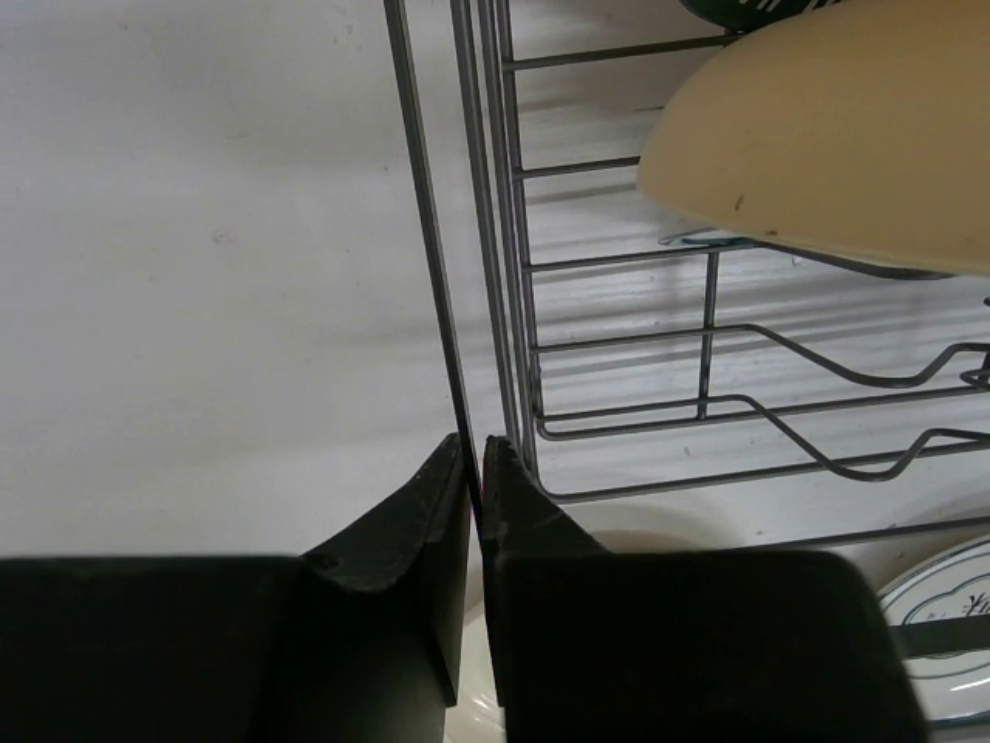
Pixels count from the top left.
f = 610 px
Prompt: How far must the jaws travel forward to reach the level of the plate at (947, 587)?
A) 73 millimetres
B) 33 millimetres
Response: B) 33 millimetres

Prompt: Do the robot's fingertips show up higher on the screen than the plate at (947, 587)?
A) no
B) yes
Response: B) yes

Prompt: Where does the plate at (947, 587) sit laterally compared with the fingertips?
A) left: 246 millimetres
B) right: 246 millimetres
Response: B) right: 246 millimetres

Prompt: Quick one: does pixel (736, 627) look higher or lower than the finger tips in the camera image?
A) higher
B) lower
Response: B) lower

